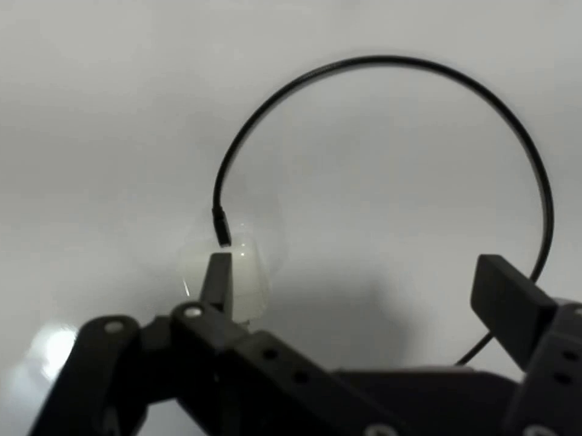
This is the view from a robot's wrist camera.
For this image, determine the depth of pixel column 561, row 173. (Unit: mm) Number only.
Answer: 270
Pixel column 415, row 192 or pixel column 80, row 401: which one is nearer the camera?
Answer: pixel column 80, row 401
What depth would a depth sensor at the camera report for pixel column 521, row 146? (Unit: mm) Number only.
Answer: 261
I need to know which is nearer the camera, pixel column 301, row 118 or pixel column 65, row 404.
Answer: pixel column 65, row 404
